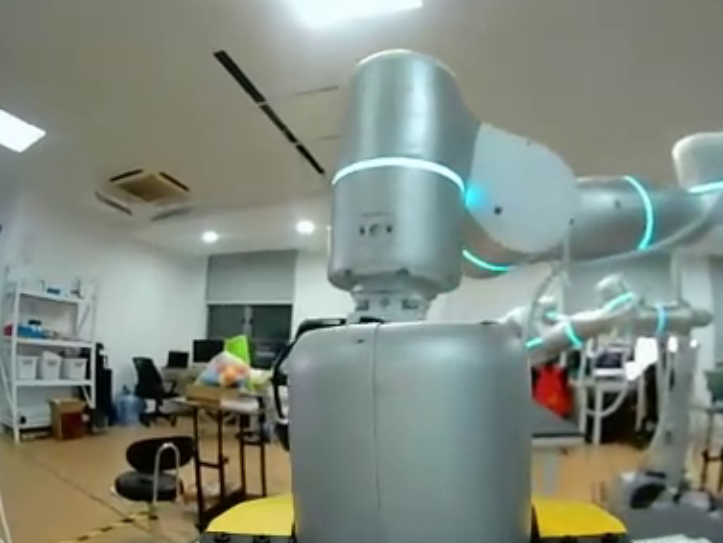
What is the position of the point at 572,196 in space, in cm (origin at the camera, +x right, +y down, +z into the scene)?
(17.2, -6.7, 30.2)

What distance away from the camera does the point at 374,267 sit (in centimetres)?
25.2

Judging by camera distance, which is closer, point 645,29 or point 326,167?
point 645,29

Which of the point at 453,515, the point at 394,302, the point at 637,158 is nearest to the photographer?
the point at 453,515

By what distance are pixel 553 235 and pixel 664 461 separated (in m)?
1.940

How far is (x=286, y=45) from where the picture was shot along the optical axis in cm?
201.1

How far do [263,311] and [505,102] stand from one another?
4042 millimetres

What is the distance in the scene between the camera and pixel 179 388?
513.7cm

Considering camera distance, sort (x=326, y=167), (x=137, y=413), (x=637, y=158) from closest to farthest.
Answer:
(x=637, y=158) < (x=326, y=167) < (x=137, y=413)

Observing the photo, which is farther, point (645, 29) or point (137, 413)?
point (137, 413)

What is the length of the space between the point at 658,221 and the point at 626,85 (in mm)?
2273

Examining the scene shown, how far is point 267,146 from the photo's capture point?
3146 mm

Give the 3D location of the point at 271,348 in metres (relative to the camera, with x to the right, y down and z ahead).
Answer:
(-1.203, 0.981, 5.208)

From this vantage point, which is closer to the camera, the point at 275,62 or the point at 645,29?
the point at 645,29

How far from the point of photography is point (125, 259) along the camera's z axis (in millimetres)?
4719

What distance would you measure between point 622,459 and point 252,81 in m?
4.182

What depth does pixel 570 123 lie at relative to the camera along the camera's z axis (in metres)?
2.475

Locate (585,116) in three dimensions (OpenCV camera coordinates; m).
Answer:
(1.478, -1.126, 2.344)

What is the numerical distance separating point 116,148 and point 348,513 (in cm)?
373.7

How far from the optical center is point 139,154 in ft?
10.122

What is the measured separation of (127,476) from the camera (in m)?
1.353

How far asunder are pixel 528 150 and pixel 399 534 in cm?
31.1

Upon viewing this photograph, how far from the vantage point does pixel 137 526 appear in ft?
5.475
